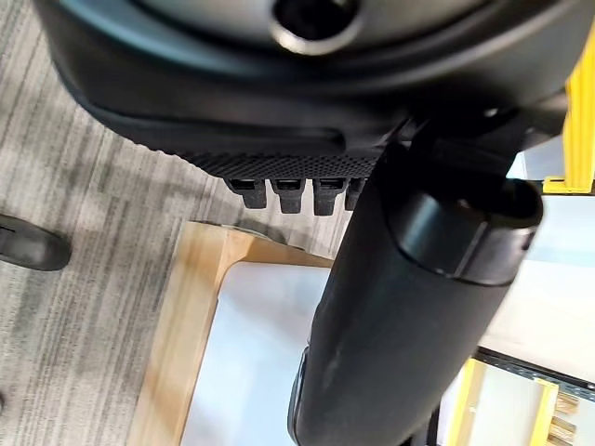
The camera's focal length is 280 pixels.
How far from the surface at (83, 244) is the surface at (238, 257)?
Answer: around 26.7 cm
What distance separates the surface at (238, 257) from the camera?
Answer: around 48.9 cm
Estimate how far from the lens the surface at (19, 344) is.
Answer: around 44.3 cm
